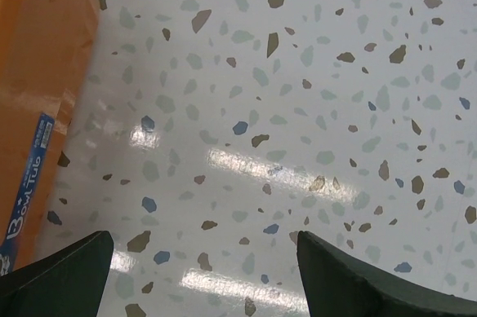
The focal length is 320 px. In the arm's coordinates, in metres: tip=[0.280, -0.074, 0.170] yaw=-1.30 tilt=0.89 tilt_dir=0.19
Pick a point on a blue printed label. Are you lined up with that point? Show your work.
Blue printed label: pixel (0, 260)
Spot straight below the gripper: (193, 218)
Offset right in the image ≈ -0.126 m
Offset up in the image ≈ -0.022 m
Image right, in the arm's axes = (cos(yaw), sin(yaw)) = (cos(-1.30), sin(-1.30)) = (0.267, -0.964)
Image up, in the arm's axes = (-sin(yaw), cos(yaw)) = (0.964, 0.267)
Move = offset right * image right + offset up * image up = -0.126 * (0.267, -0.964) + (-0.022) * (0.964, 0.267) = (-0.055, 0.116) m
Target = tip + move = (0.280, -0.074) + (-0.055, 0.116) = (0.225, 0.042) m
Distance to move = sqrt((-0.055)^2 + 0.116^2) = 0.128 m
Lined up (within 0.02 m)? 0.128 >= 0.02, so no
